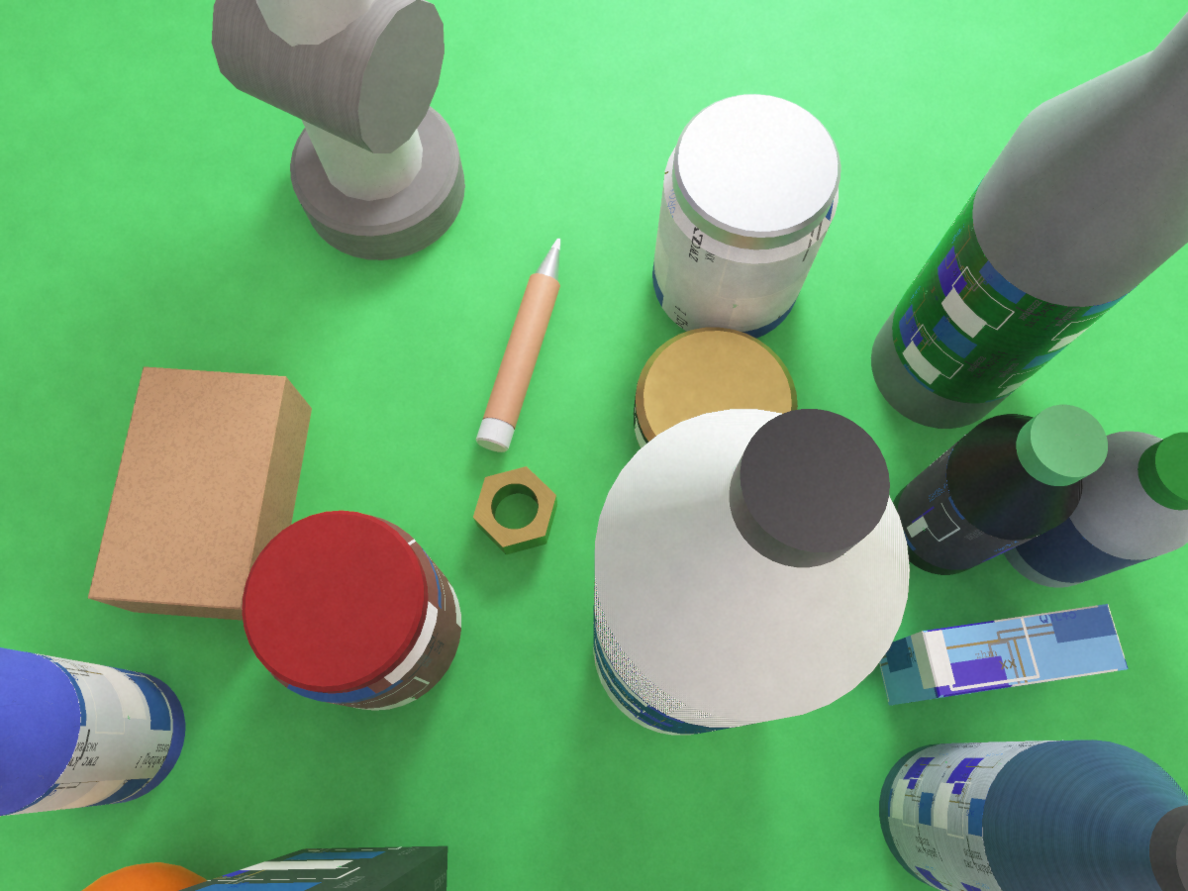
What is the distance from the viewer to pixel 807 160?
1.438 feet

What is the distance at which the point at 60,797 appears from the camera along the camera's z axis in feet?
1.253

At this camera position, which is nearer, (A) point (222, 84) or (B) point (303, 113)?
(B) point (303, 113)

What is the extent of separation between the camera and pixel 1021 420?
39.8cm

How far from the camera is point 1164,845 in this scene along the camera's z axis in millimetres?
262

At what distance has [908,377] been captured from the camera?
1.613 feet

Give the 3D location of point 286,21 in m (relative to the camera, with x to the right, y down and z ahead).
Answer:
(-0.133, -0.183, 0.406)

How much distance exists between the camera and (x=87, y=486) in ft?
1.672

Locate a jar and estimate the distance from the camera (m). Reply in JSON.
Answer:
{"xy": [743, 213], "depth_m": 0.430}

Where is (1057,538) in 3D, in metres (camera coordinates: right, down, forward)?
(0.219, 0.044, 0.445)

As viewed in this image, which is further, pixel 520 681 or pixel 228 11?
pixel 520 681

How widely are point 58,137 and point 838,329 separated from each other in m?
0.487

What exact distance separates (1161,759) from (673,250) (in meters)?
0.351

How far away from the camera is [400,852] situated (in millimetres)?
425

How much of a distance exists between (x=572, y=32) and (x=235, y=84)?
0.777 ft

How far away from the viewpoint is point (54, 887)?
0.448m

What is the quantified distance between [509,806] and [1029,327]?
326mm

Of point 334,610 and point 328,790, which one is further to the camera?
point 328,790
